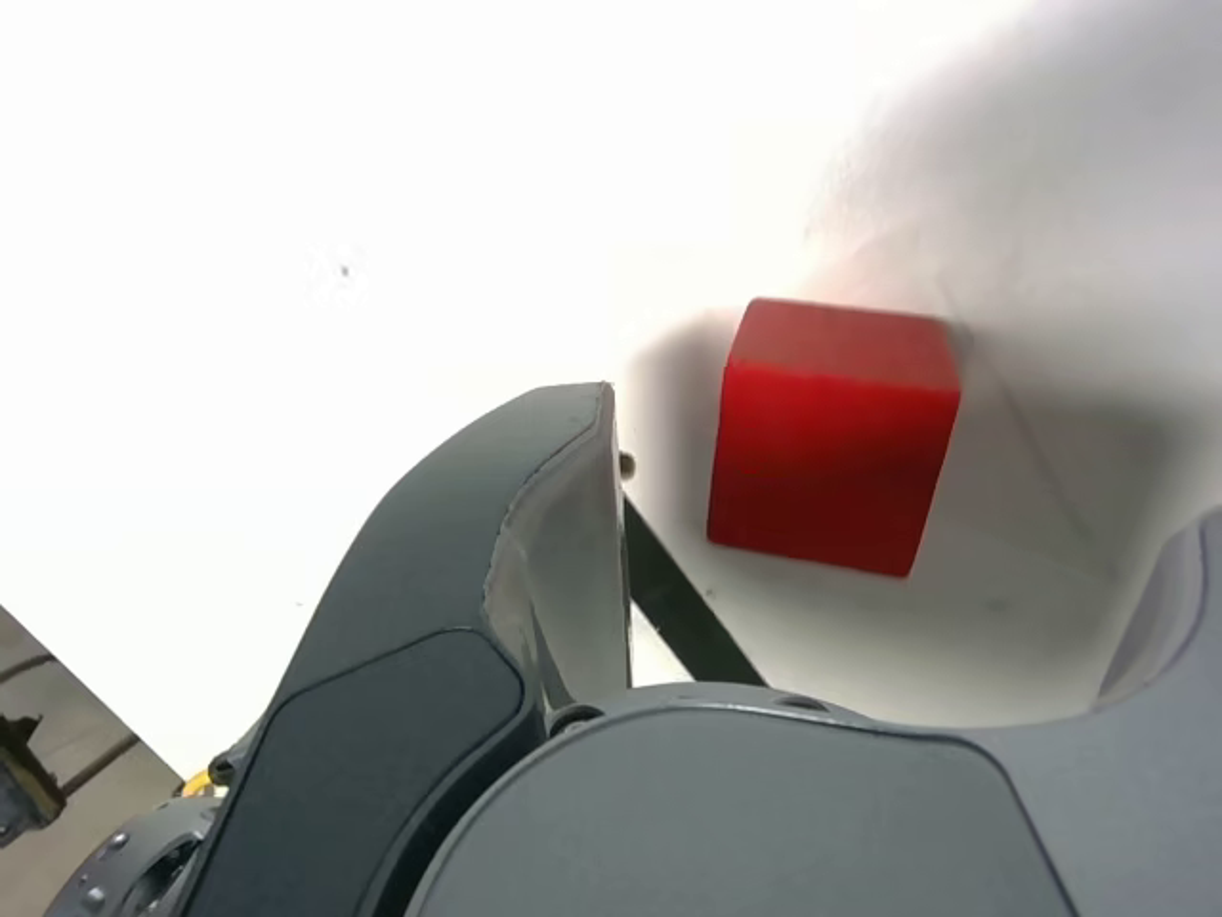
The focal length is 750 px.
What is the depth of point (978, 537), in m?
0.177
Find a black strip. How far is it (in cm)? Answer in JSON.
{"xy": [684, 621], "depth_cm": 21.6}
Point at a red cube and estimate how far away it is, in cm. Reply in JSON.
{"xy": [837, 396], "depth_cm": 12.9}
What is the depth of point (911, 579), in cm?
18.8
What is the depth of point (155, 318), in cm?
22.0
